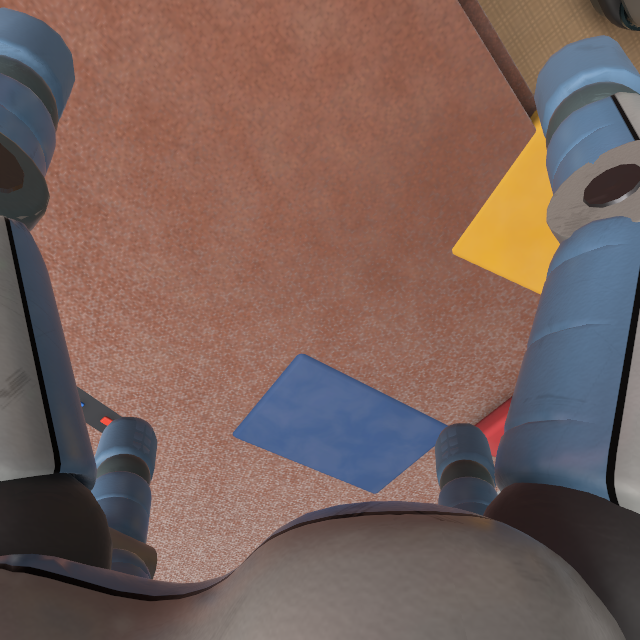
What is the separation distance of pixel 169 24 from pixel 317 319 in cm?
29.1

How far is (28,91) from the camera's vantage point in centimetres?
8.8

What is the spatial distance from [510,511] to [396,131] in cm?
39.3

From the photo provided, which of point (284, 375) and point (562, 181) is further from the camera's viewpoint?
point (284, 375)

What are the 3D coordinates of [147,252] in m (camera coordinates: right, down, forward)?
(-0.167, -0.065, 0.463)

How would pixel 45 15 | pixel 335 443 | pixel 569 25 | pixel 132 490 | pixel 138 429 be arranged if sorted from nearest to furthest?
pixel 132 490, pixel 138 429, pixel 45 15, pixel 335 443, pixel 569 25

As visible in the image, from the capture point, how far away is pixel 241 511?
719mm

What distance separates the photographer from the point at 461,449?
0.584ft

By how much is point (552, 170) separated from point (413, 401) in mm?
516

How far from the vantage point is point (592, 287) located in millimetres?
63

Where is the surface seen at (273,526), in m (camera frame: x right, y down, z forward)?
(-0.072, 0.322, 0.744)

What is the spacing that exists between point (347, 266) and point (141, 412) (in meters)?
0.322

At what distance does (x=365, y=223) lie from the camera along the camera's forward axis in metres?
0.449

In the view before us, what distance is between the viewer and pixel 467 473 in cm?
16.7

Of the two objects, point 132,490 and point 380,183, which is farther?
point 380,183

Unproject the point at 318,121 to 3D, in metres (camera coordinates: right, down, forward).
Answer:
(-0.001, -0.164, 0.395)

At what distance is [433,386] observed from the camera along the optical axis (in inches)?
22.58

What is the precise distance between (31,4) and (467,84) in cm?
33.0

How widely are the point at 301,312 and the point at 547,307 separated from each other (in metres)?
0.443

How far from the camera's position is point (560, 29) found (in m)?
0.766

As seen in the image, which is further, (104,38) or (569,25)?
(569,25)

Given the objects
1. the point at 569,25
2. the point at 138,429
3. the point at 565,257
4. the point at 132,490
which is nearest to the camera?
the point at 565,257

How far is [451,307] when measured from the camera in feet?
1.661
